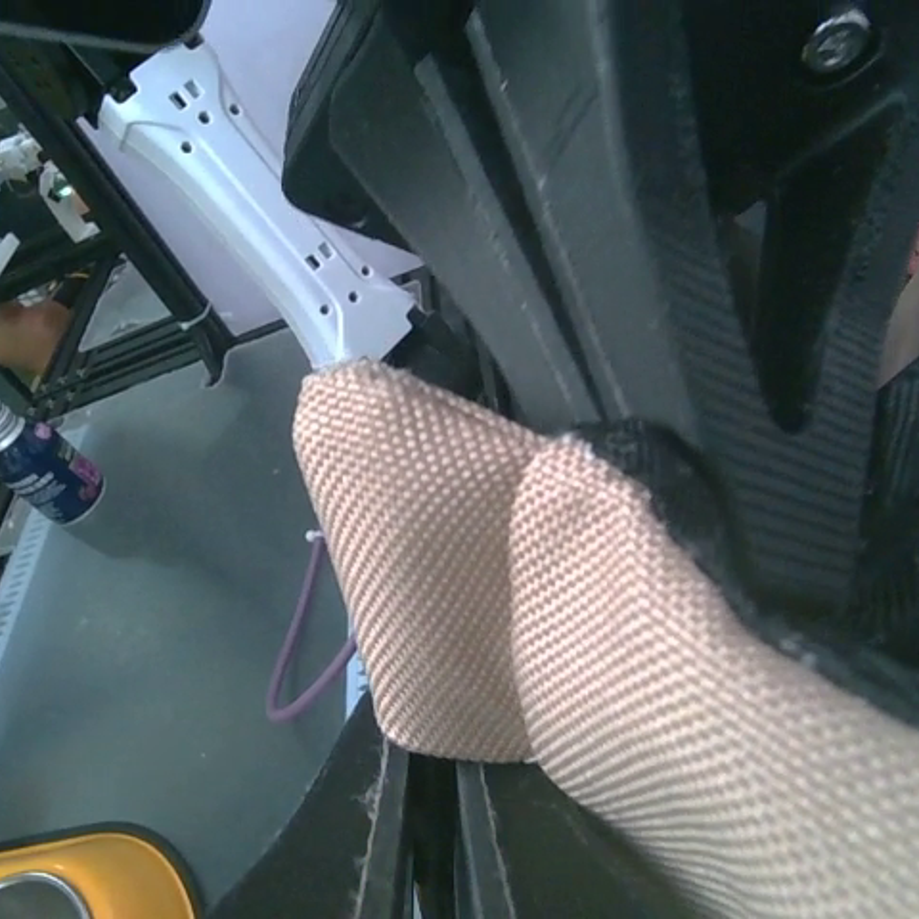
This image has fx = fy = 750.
tan webbing in frame: True.
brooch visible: False.
